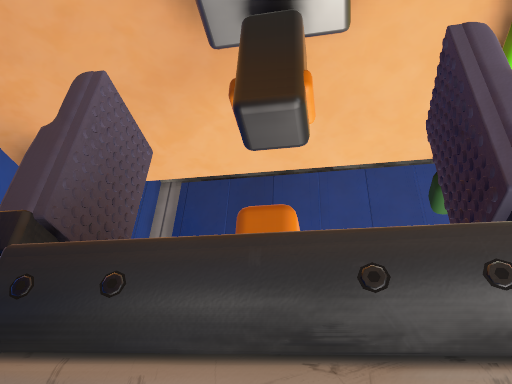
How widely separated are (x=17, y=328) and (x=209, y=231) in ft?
5.501

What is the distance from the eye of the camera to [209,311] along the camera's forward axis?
2.51 inches

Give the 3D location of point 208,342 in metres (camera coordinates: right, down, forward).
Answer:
(-0.007, 0.022, 0.061)

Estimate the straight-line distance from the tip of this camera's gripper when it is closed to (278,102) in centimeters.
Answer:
14.2

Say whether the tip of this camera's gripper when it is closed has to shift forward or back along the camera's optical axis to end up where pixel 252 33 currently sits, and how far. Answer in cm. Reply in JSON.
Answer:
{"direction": "forward", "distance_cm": 18.4}

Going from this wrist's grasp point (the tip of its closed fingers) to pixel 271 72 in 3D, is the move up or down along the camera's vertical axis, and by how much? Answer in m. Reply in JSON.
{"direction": "up", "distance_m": 0.053}

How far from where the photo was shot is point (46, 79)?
475mm

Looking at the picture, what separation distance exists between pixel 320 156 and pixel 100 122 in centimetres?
46.9

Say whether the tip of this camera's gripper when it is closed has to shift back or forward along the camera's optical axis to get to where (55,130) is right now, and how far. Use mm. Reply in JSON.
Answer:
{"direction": "back", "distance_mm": 20}

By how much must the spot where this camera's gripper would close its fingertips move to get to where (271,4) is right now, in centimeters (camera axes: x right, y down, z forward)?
(0.8, -12.7, 21.2)

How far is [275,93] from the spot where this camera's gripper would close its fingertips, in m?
0.145

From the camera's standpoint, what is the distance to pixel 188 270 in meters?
0.069

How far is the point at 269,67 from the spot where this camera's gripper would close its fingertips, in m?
0.167

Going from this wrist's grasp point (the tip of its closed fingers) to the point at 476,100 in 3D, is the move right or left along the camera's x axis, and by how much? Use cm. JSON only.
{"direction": "right", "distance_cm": 4.2}

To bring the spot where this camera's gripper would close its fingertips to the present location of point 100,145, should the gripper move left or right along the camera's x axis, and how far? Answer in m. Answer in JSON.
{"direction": "left", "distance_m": 0.050}

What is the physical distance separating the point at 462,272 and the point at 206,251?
0.132 ft

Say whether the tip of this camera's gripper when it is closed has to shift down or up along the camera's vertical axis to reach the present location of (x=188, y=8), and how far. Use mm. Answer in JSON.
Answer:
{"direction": "up", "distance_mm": 148}

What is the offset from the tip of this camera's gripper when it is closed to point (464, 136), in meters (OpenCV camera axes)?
(0.044, 0.016, -0.032)

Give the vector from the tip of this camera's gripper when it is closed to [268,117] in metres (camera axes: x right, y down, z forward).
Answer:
(0.003, -0.021, 0.146)

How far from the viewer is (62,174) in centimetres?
9.9
